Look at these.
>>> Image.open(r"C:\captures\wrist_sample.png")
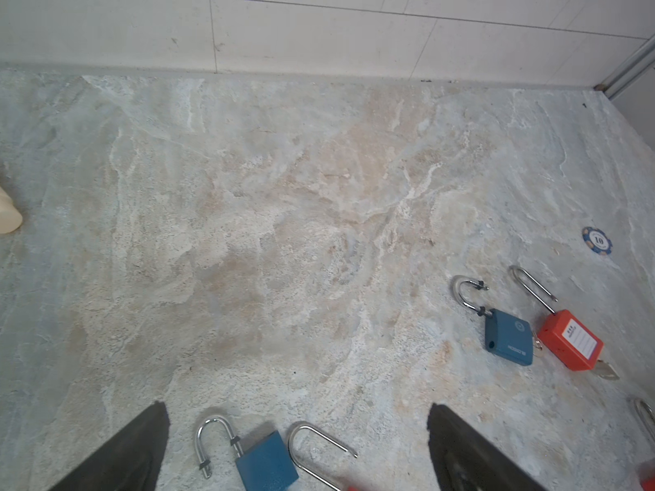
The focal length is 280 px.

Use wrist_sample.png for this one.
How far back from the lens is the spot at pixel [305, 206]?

326 millimeters

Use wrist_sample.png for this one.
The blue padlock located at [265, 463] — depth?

194 millimeters

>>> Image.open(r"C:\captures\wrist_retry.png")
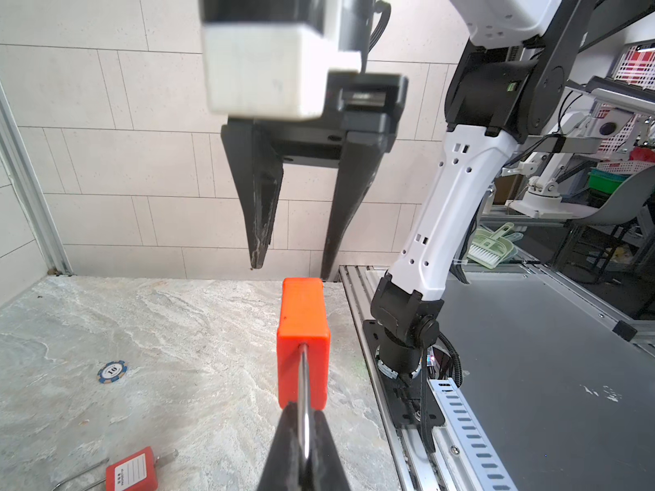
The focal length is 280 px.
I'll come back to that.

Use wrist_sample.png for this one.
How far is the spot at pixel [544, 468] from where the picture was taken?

264 millimeters

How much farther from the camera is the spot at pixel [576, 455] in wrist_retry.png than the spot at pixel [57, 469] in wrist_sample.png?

210 millimeters

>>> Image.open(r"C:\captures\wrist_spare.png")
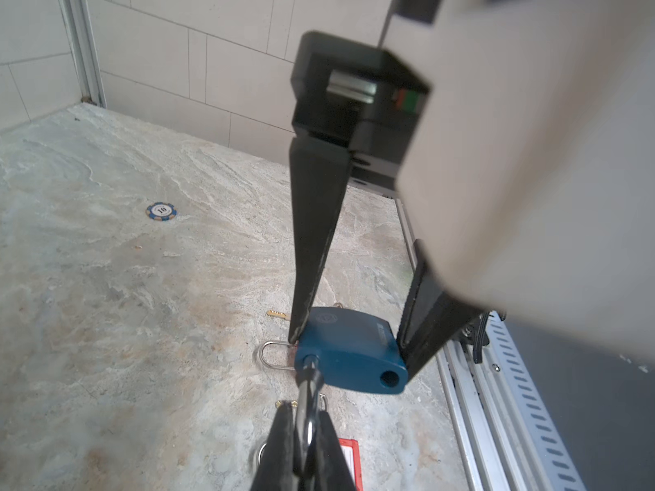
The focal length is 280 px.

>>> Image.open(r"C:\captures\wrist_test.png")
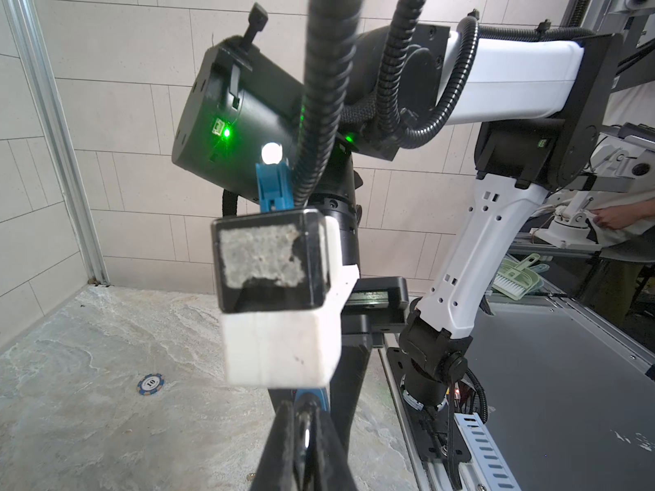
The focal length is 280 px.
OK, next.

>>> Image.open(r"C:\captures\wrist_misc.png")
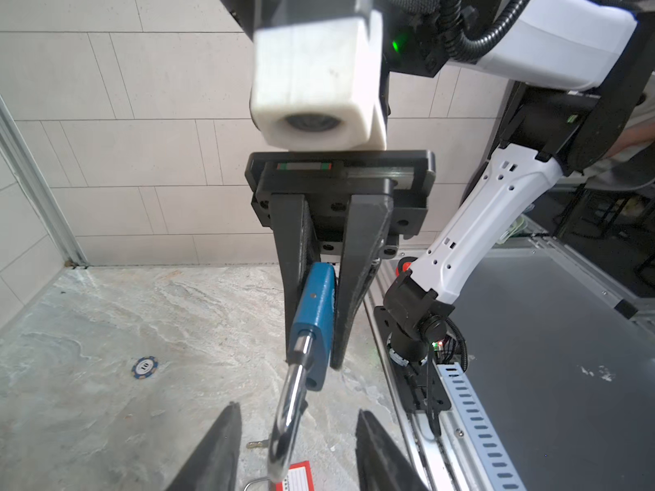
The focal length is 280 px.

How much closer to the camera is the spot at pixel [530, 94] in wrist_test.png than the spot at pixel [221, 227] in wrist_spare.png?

144 millimeters

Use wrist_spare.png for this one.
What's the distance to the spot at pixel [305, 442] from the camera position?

77 millimeters

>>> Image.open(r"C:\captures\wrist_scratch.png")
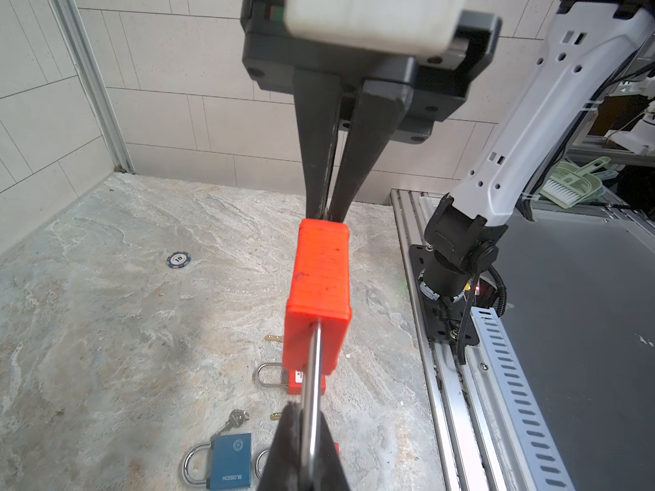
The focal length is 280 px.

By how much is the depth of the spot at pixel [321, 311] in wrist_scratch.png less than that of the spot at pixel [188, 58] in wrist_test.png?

462 millimeters

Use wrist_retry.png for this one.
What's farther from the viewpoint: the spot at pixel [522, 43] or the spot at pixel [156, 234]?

The spot at pixel [156, 234]

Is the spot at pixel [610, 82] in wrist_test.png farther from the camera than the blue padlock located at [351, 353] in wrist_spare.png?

Yes

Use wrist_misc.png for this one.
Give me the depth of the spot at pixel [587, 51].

269 millimeters

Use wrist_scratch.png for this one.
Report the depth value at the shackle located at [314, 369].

78 millimeters

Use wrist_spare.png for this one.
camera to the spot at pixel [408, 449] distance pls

268 millimeters

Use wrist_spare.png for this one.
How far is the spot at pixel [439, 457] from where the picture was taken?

274 millimeters

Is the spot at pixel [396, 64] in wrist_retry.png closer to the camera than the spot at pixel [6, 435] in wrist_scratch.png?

No

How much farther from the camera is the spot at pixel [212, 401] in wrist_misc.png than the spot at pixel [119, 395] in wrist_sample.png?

204 millimeters

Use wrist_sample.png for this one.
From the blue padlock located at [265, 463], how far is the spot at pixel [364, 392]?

100 millimeters

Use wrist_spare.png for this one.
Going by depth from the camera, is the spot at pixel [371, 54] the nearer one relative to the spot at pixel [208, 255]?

Yes

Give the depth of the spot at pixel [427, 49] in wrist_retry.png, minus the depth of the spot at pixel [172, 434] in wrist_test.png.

222 millimeters

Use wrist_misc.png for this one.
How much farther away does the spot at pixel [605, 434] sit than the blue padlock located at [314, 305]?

310 millimeters

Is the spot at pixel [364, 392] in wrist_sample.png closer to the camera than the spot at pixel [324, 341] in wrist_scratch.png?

No

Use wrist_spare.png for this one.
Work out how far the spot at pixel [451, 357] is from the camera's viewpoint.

370 millimeters

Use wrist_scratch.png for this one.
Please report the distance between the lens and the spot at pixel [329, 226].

114 millimeters

